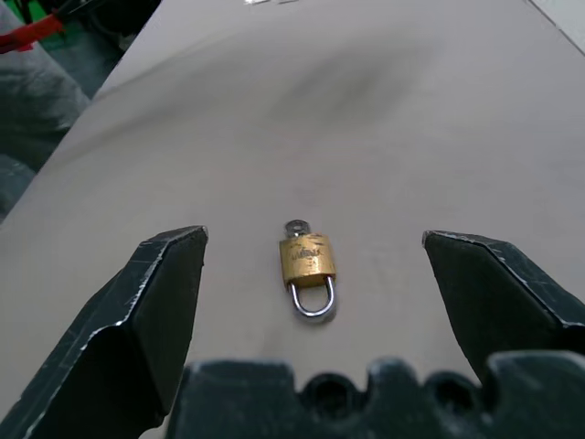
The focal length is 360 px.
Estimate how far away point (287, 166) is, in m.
0.215
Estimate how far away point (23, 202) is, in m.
0.226
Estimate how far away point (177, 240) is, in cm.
8.1
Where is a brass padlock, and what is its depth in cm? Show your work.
Position in the image: (307, 262)
Endpoints: (282, 274), (335, 267)
Size in pixels = √((335 - 282)² + (274 - 267)²) = 53 px
Physical size ≈ 2.3 cm
Depth = focal length · physical size / size in pixels = 360 · 2.3 / 53 = 15.6 cm
